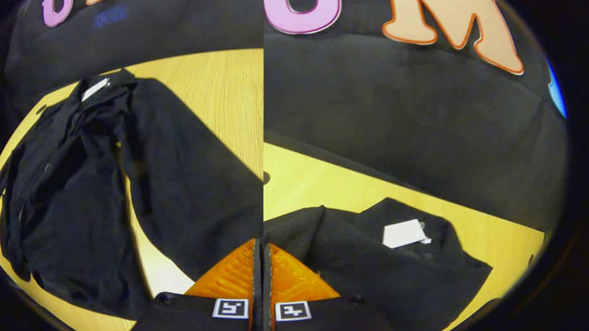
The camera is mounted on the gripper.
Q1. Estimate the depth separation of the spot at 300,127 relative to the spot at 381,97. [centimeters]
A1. Depth-wise, the spot at 300,127 exceeds the spot at 381,97 by 8.8 cm.

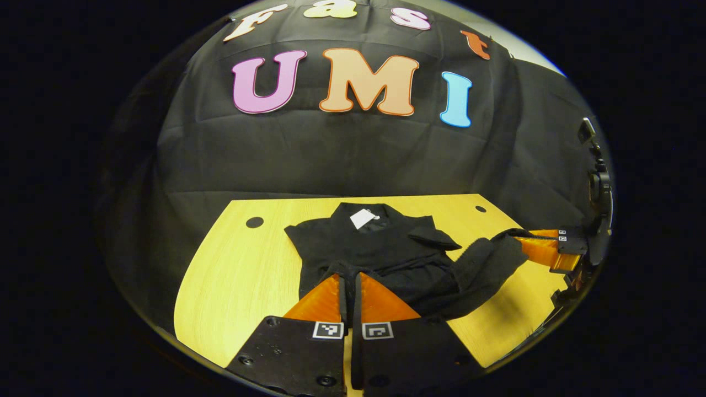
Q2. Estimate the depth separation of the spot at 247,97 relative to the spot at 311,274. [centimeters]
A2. Depth-wise, the spot at 247,97 exceeds the spot at 311,274 by 16.2 cm.

